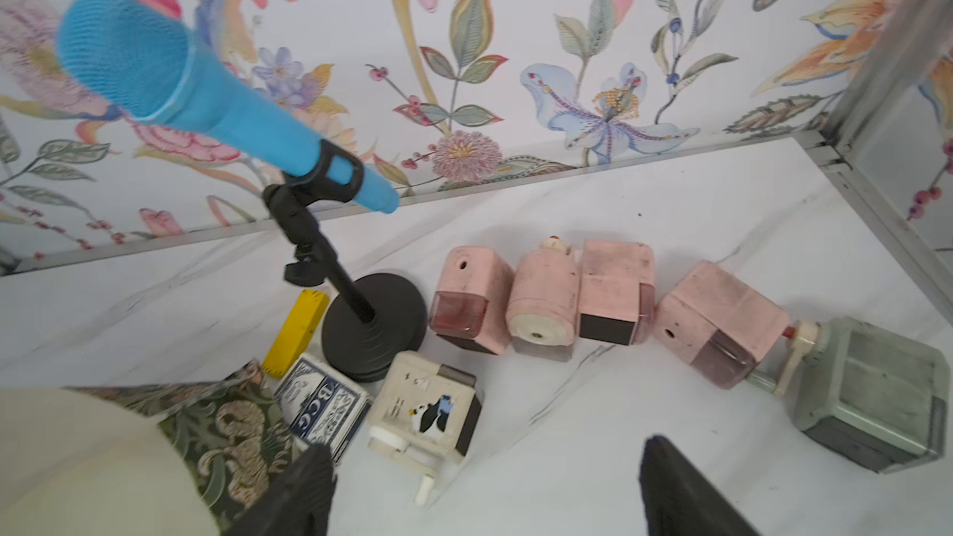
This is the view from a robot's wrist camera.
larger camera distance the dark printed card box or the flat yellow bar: the flat yellow bar
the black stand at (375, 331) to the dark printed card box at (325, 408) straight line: 76 mm
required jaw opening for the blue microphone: 38 mm
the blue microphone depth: 170 mm
